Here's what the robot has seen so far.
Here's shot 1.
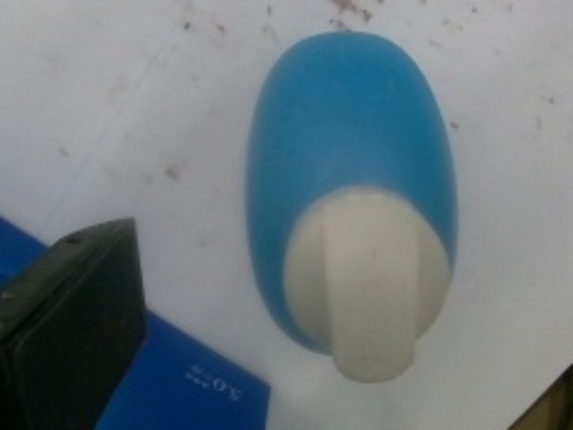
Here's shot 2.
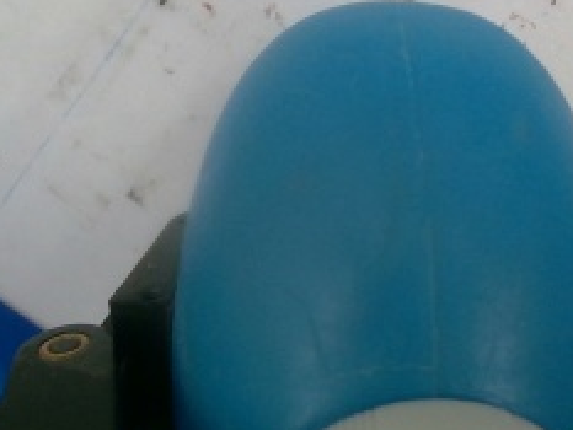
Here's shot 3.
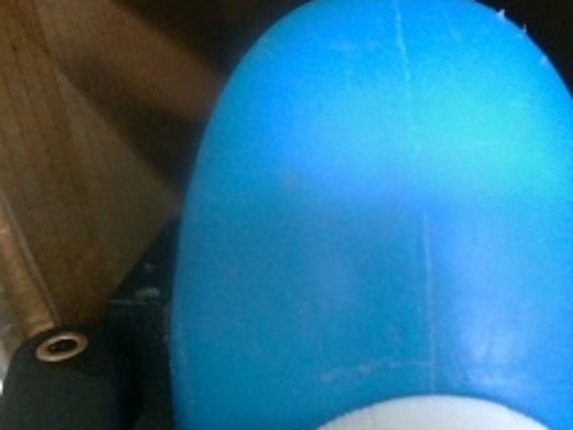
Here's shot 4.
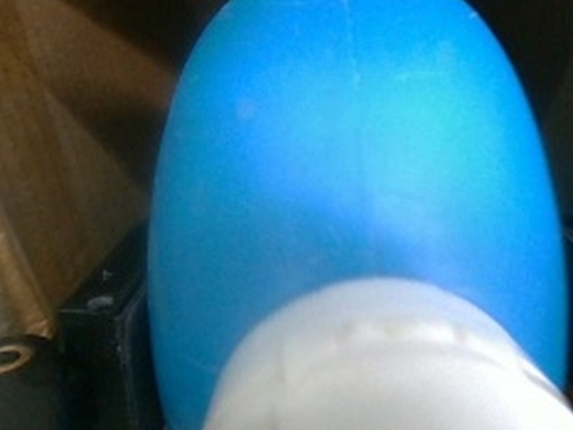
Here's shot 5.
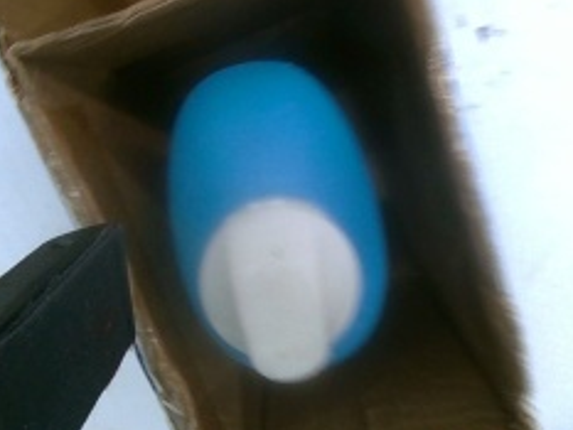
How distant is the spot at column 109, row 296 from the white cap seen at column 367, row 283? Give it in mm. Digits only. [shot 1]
44
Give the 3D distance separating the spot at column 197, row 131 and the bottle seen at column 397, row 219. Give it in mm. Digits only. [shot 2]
158
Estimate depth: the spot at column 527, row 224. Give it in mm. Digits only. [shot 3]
64
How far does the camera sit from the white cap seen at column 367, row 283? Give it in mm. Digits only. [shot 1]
96
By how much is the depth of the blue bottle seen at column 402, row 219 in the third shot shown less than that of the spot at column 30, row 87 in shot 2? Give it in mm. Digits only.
150
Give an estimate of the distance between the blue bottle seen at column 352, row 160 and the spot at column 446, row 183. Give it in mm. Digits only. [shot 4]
12
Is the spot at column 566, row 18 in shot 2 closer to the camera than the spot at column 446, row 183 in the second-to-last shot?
no
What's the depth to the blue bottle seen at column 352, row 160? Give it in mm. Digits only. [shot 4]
65
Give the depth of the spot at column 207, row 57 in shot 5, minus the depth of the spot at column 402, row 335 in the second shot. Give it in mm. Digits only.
225
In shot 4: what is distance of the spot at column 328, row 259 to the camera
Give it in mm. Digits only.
65
